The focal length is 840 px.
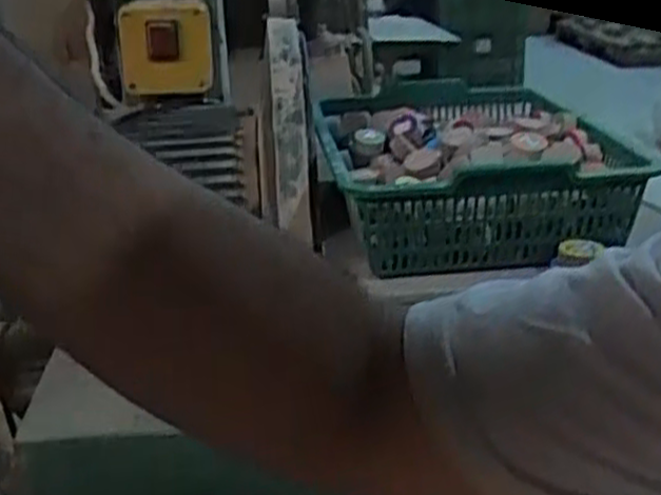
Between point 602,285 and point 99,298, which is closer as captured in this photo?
point 99,298

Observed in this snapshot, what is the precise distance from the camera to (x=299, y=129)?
26.70 inches

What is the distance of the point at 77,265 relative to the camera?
24.7cm

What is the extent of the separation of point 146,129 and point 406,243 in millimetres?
279

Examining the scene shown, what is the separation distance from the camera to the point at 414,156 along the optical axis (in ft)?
2.30

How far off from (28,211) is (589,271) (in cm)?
19.6

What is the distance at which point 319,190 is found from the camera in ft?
2.27

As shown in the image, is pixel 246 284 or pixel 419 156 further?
pixel 419 156

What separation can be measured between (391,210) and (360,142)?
170 mm

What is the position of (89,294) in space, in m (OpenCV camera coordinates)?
(-0.074, 0.014, 0.254)

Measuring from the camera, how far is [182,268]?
27.4 centimetres

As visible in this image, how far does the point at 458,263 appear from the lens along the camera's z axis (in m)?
0.62

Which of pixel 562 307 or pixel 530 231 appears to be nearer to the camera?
pixel 562 307

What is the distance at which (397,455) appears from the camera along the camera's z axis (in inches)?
12.08

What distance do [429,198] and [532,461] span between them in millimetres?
310

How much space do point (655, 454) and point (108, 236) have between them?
0.19 meters

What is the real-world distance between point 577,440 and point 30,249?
19.0 centimetres

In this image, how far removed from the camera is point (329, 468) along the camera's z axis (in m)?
0.31

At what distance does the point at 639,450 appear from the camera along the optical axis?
284mm

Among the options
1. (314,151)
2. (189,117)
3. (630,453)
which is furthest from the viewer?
(189,117)

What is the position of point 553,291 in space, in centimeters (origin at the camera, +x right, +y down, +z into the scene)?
(8.2, 1.6, 30.9)

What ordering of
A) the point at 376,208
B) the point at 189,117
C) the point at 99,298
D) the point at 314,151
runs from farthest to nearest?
the point at 189,117 > the point at 314,151 > the point at 376,208 > the point at 99,298

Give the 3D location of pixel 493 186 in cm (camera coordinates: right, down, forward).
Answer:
(11.5, -4.3, 59.0)
